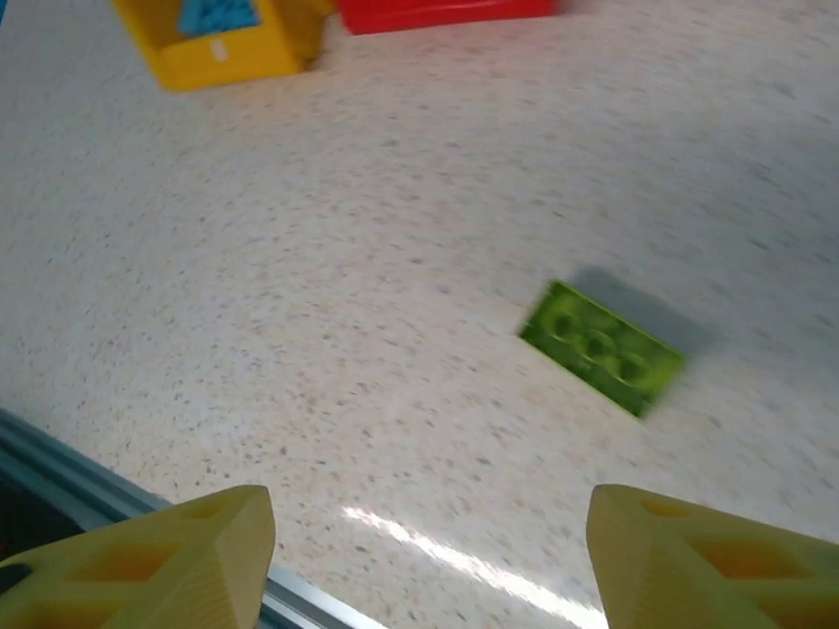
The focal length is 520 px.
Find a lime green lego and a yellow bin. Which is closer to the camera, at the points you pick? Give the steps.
Lime green lego: pixel (598, 346), depth ≈ 21.6 cm
Yellow bin: pixel (278, 46), depth ≈ 30.2 cm
Comparison: 21.6 < 30.2
Answer: lime green lego
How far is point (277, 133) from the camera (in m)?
0.341
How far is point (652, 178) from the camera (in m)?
0.234
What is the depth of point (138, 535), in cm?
7.1
